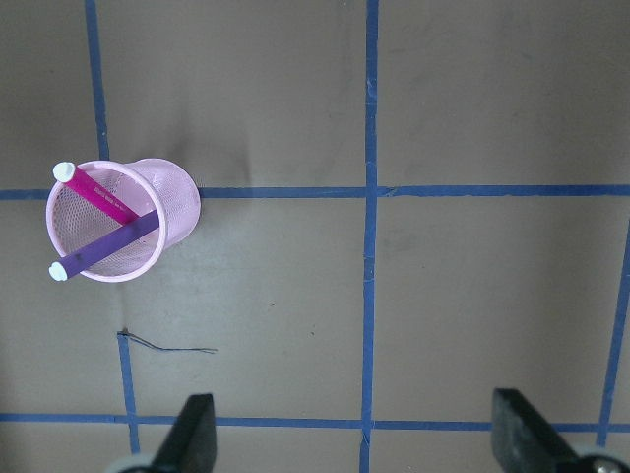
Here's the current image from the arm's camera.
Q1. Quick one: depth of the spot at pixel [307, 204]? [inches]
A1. Approximately 16.6 inches

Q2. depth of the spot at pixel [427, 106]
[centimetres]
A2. Approximately 39.8 centimetres

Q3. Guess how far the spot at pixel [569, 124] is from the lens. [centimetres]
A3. Approximately 39.6 centimetres

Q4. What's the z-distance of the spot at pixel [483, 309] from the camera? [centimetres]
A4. Approximately 43.6 centimetres

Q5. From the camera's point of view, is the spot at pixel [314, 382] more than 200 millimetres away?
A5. Yes

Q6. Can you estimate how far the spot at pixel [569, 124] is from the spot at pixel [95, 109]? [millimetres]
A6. Approximately 419 millimetres

